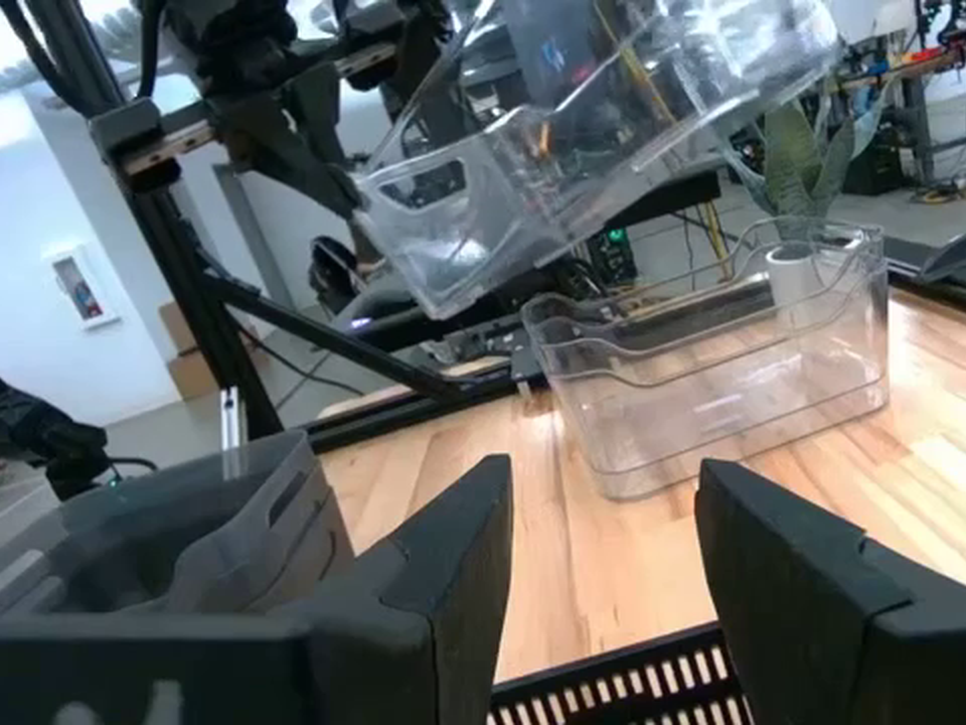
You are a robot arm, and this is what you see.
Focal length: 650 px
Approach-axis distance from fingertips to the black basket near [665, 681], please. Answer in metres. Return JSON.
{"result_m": 0.104}
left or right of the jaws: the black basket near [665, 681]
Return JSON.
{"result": "right"}
